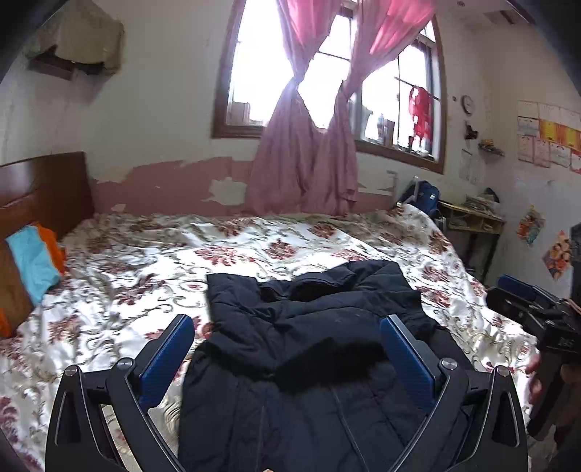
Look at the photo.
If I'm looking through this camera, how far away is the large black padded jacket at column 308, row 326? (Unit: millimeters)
About 378 mm
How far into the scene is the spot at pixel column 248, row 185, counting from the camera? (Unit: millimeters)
About 1244 mm
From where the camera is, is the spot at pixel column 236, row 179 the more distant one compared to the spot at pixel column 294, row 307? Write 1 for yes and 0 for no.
1
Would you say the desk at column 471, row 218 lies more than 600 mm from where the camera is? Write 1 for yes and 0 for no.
1
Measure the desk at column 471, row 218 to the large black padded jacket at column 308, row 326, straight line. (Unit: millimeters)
About 1682 mm
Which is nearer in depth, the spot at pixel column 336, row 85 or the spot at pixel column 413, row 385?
The spot at pixel column 413, row 385
